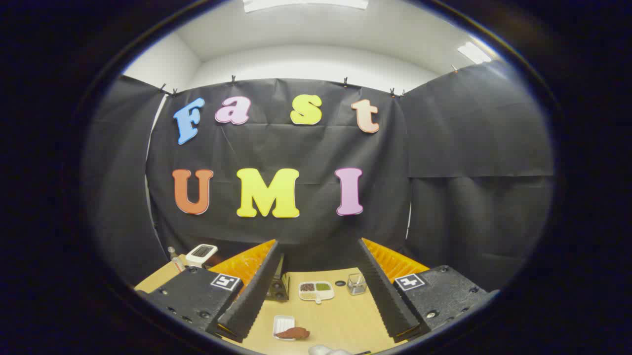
Depth of the surface at x=276, y=89 from the viewer in m? Answer: about 0.620m
Is distance camera to the dark screen at x=201, y=253 smaller than 0.2m? Yes or no? Answer: no
Check: the white divided dish at x=316, y=291 nearer than 0.8m to camera? Yes or no? Answer: yes
